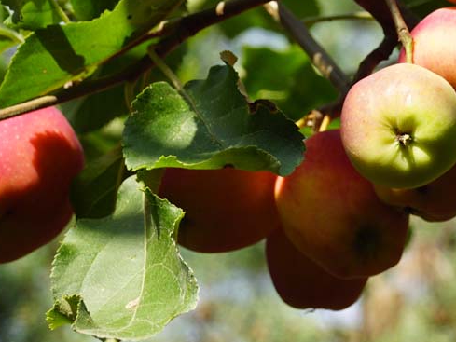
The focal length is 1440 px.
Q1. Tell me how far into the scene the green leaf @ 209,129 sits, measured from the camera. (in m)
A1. 0.535 m

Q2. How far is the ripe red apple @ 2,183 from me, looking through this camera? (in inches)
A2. 23.4 in

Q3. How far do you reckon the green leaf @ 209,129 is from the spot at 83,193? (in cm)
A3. 8.2 cm

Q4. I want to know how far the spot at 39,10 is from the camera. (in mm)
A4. 606 mm

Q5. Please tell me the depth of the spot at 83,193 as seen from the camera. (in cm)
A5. 58.7 cm

